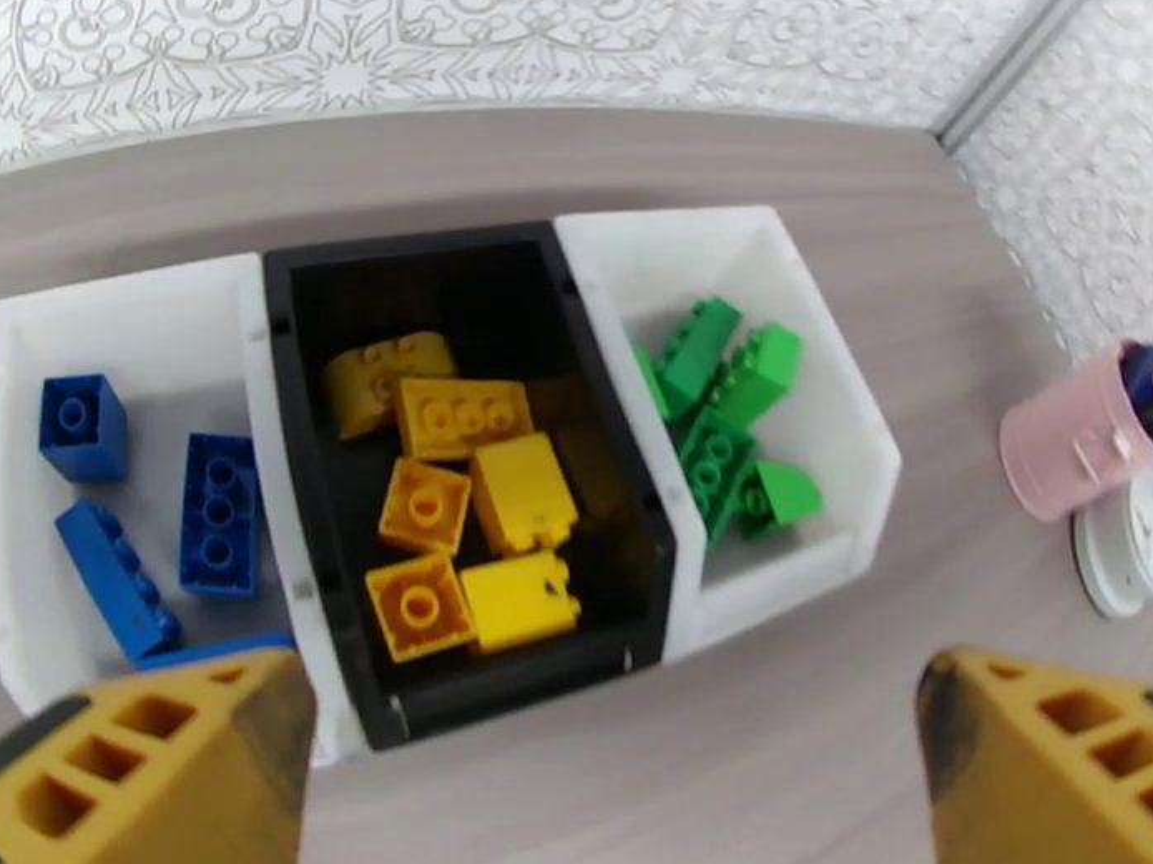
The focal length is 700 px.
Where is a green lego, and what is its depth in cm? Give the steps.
Position in the image: (756, 376)
Endpoints: (721, 414), (794, 336)
Apparent span = √((794 − 721)² + (414 − 336)²) = 107 px
Physical span ≈ 5.0 cm
Depth = focal length × physical span ÷ apparent span = 700 × 5.0 ÷ 107 = 32.7 cm
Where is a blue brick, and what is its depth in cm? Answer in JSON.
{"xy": [221, 489], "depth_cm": 23.8}
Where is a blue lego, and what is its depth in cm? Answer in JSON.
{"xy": [82, 417], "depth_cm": 21.1}
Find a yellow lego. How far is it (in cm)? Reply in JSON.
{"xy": [520, 603], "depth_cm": 24.9}
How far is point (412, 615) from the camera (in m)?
0.23
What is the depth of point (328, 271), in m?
0.24
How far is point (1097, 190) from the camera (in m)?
0.52
